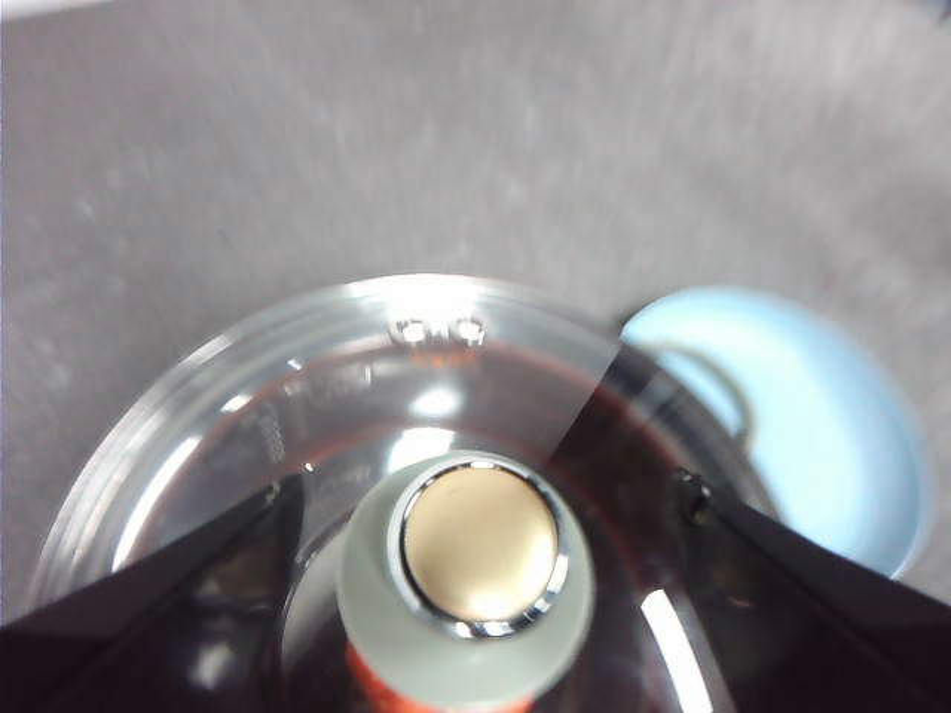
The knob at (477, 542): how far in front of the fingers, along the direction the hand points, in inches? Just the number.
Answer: 1.4
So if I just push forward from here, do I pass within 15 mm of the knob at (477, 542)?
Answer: No.
